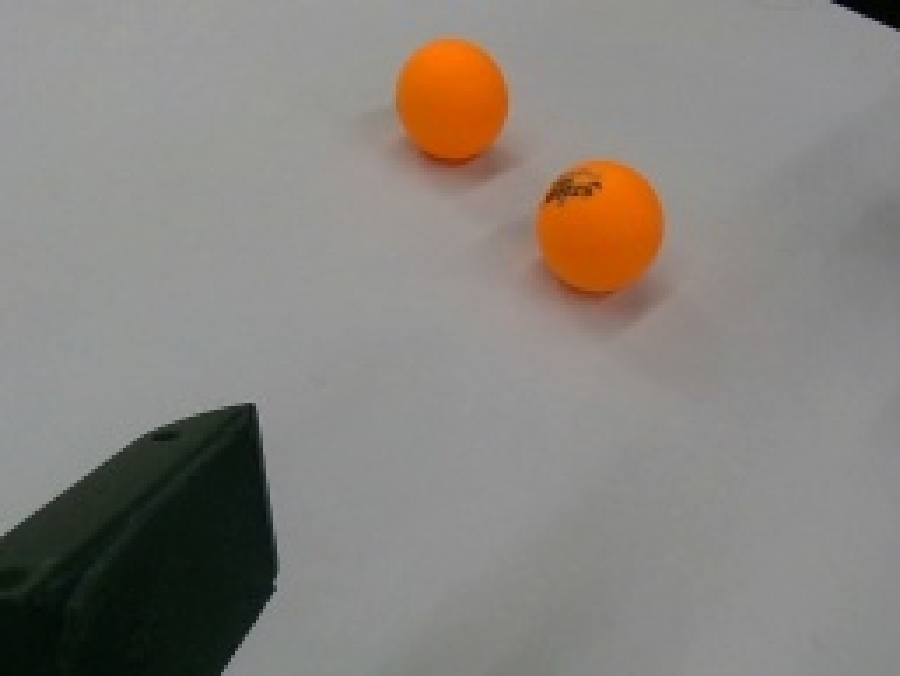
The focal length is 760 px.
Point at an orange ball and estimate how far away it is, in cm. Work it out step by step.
Position in the image: (453, 82)
Edge pixels: (397, 99), (506, 99)
Apparent size = 506 - 397 = 109 px
Actual size ≈ 3.8 cm
Distance = focal length · actual size / apparent size = 760 · 3.8 / 109 = 26.5 cm
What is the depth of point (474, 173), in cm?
28.1
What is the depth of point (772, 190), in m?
0.307
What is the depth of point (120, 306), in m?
0.217
